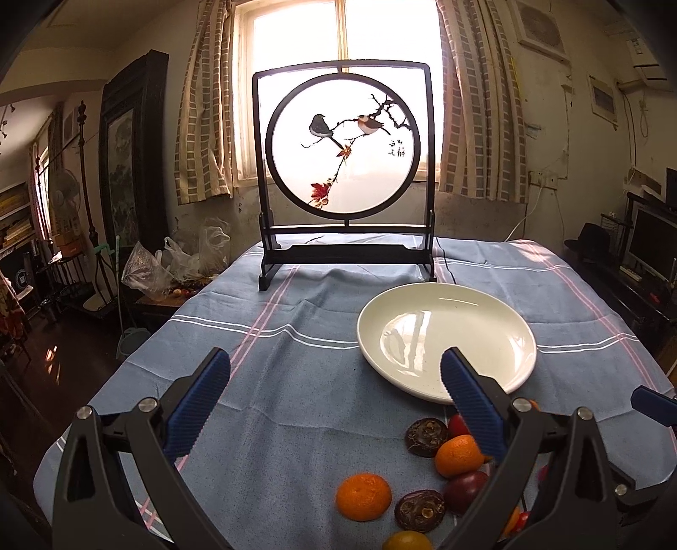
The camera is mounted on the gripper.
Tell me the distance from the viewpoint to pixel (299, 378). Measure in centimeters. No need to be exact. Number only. 30
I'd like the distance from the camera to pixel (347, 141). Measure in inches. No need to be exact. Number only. 18
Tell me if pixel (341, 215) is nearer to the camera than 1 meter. Yes
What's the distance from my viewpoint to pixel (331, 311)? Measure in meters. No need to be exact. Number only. 0.43
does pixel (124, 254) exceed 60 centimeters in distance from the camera Yes
